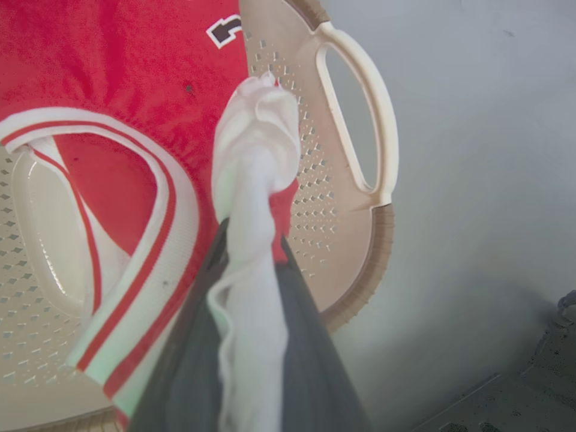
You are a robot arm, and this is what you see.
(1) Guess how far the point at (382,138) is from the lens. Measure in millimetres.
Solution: 193 mm
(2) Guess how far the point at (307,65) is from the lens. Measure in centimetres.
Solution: 22.8 cm
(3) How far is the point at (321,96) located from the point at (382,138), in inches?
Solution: 2.7 in
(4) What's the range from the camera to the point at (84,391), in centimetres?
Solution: 15.7 cm
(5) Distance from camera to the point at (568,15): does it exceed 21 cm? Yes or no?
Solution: yes
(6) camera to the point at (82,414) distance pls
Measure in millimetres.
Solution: 142 mm
